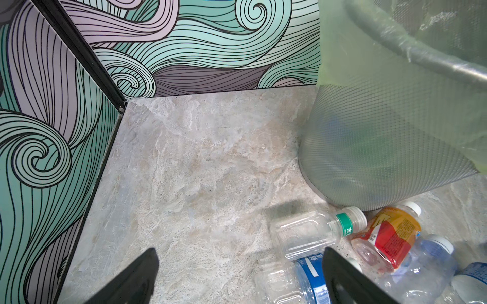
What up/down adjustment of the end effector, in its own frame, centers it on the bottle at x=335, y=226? 5.5 inches down
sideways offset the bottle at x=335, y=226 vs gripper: 6.3 inches to the right
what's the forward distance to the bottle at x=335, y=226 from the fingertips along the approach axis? 5.5 inches
